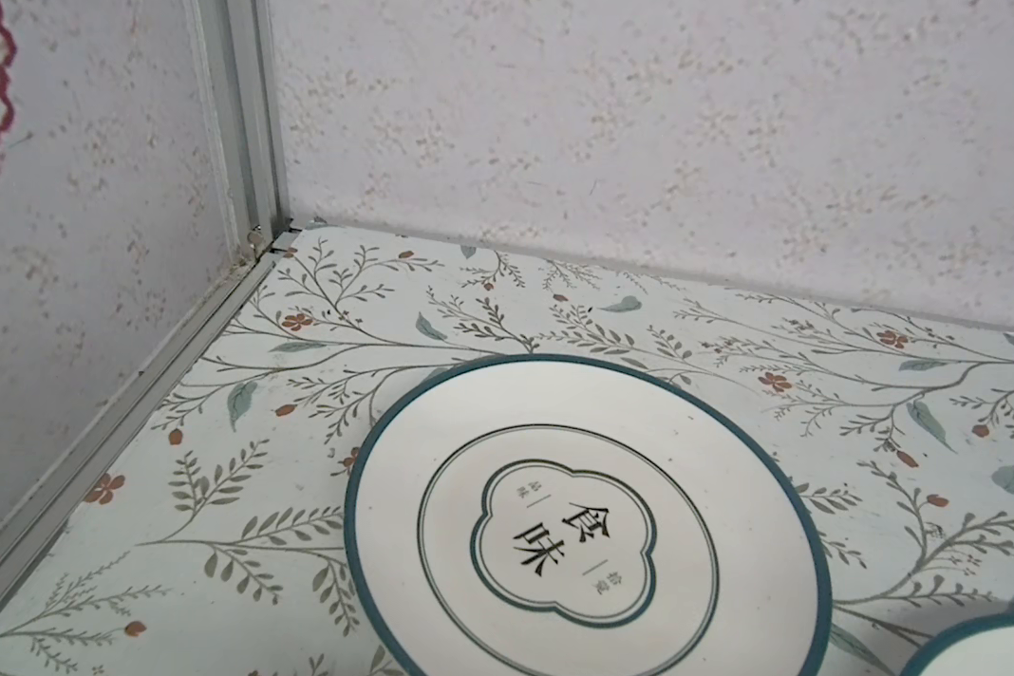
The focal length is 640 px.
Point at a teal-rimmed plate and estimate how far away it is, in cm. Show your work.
Pixel: (581, 538)
Edge pixels: (358, 462), (818, 666)
Apparent size = √((818 − 358)² + (666 − 462)²) = 503 px
Actual size ≈ 17.4 cm
Distance = focal length × actual size ÷ apparent size = 640 × 17.4 ÷ 503 = 22.1 cm
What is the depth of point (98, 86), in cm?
32.7
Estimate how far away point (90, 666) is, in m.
0.213
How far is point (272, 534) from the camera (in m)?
0.250
